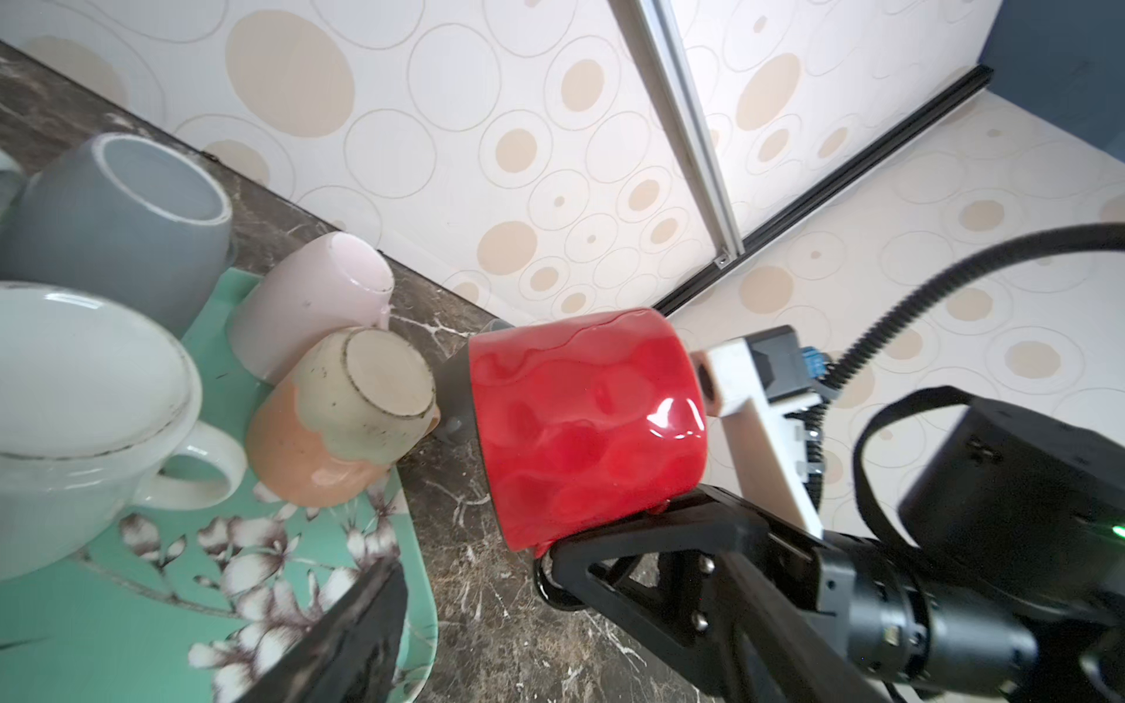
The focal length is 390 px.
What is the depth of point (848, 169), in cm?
80.5
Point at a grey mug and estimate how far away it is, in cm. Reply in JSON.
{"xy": [119, 223], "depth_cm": 17.7}
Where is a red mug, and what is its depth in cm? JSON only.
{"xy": [587, 401], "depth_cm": 14.3}
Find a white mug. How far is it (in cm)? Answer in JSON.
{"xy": [99, 379], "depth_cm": 14.9}
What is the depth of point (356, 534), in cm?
28.5
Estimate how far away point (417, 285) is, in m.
0.55
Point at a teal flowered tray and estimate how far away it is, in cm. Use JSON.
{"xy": [166, 616], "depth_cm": 18.7}
